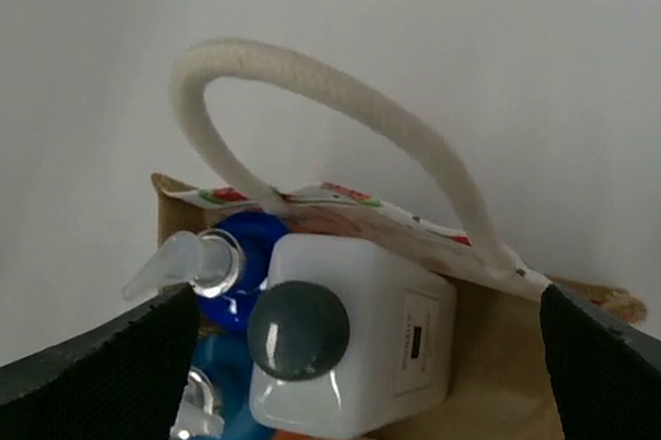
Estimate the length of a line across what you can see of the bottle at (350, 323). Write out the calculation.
Physical span ≈ 7.2 cm
Edges: (339, 439), (359, 239)
Span in the image = √((359 - 339)² + (439 - 239)²) = 201 px
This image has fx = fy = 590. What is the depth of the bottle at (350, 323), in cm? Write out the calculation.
Depth = focal length × physical span / span in the image = 590 × 7.2 / 201 = 21.1 cm
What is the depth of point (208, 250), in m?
0.227
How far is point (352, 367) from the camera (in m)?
0.212
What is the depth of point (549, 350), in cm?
14.0
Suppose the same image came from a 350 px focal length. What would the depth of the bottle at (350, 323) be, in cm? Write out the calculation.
Depth = focal length × physical span / span in the image = 350 × 7.2 / 201 = 12.5 cm
